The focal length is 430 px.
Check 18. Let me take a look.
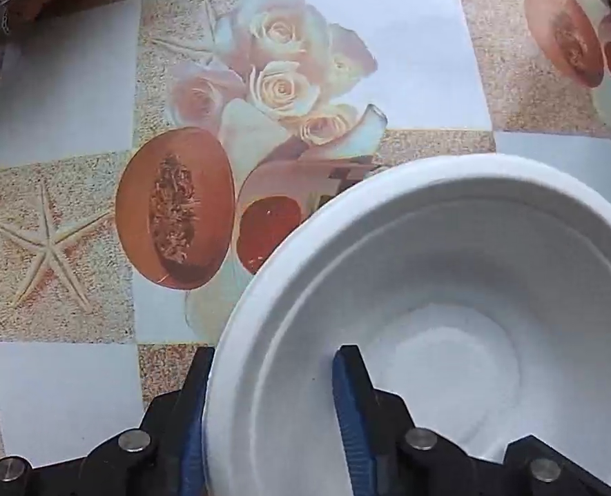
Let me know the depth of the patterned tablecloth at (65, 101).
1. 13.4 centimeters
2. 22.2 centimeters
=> 1
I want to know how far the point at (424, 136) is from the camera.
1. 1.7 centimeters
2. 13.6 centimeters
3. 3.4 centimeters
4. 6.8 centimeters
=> 2
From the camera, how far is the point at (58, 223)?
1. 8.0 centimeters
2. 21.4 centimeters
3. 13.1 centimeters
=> 3
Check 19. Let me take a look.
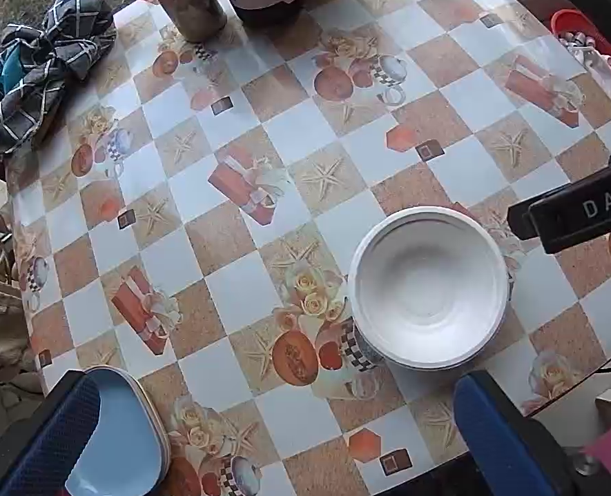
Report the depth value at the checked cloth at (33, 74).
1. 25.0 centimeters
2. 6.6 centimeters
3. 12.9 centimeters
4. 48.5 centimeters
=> 4
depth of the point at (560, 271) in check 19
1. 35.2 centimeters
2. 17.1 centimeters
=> 1
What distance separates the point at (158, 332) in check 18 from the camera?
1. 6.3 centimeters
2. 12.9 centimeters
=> 2
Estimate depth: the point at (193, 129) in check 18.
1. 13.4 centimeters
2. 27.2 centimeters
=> 1
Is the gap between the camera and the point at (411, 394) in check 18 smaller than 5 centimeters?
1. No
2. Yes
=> 1
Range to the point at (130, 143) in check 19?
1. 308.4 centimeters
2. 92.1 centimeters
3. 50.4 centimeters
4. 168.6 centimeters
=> 3
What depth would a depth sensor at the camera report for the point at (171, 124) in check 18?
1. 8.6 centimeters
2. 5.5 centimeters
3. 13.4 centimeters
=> 3
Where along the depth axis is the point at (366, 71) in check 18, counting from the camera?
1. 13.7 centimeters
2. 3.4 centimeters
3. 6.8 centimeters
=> 1
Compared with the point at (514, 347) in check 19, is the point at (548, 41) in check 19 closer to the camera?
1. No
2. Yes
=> 1
